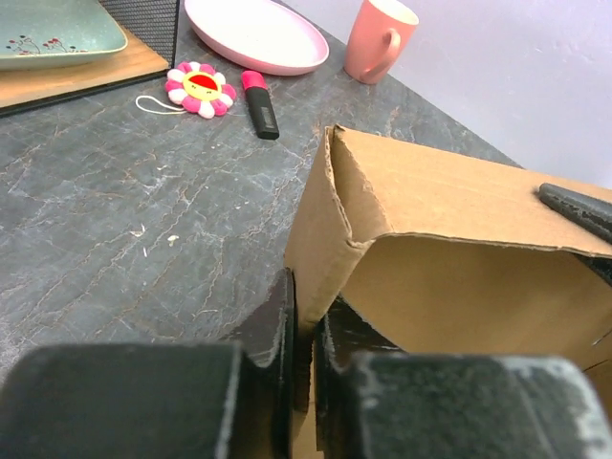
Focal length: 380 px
Input: Does the camera see the spot at pixel (180, 162) from a shorter distance than the spot at pixel (358, 302)?
Output: no
Input: Does the camera see the box near (450, 249) from a shorter distance than the spot at pixel (15, 218)?
Output: yes
Input: Does the camera see the spot at pixel (476, 206) from a shorter distance than the spot at pixel (26, 341)?
Output: yes
Input: Does the camera see the spot at pixel (463, 133) from a shorter distance than the spot at pixel (115, 336)?
Output: no
Input: Give an estimate of the distance between the box near (450, 249) and the spot at pixel (115, 336). Use cm. A rough figure will do. Just the number.
Output: 20
